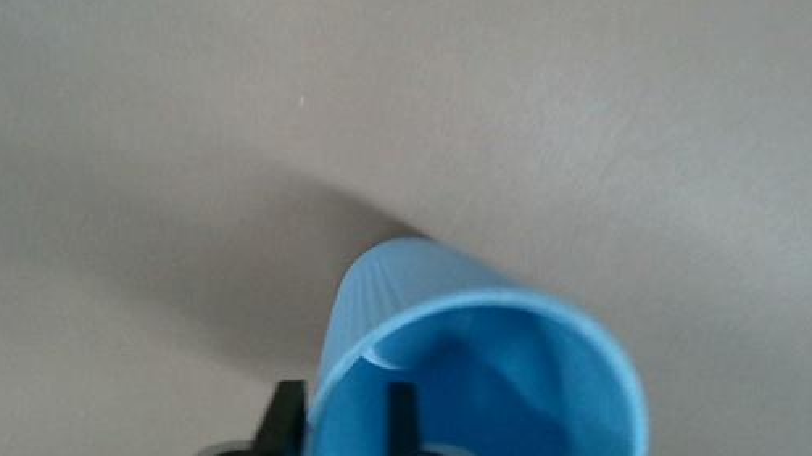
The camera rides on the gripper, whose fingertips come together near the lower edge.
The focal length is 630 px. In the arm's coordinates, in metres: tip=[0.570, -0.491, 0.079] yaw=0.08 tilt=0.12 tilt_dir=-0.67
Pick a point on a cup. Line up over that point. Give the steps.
Cup: at (524, 382)
Where the gripper would land: (344, 444)
Gap right in the image ≈ 0.058 m
Gap up in the image ≈ -0.001 m
Image right, in the arm's axes = (cos(yaw), sin(yaw)) = (cos(0.08), sin(0.08)) = (0.997, 0.080)
Image up, in the arm's axes = (-sin(yaw), cos(yaw)) = (-0.080, 0.997)
Move = gap right · image right + gap up · image up = 0.058 · (0.997, 0.080) + (-0.001) · (-0.080, 0.997) = (0.058, 0.004) m
Goal = tip + move = (0.570, -0.491) + (0.058, 0.004) = (0.628, -0.487) m
Distance to move = √(0.058² + 0.004²) = 0.058 m
Already lined up (within 0.02 m)? 0.058 ≥ 0.02, so no
